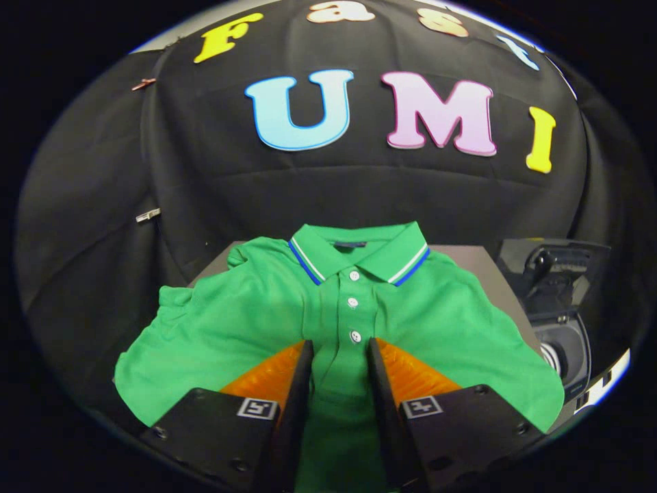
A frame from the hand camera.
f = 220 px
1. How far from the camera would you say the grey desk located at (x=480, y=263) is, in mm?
399 mm
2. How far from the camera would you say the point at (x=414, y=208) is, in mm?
719 mm
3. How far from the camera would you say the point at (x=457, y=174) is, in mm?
622 mm
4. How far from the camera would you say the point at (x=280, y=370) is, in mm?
99 mm
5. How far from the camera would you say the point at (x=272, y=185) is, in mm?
746 mm
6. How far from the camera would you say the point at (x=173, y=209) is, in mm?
839 mm
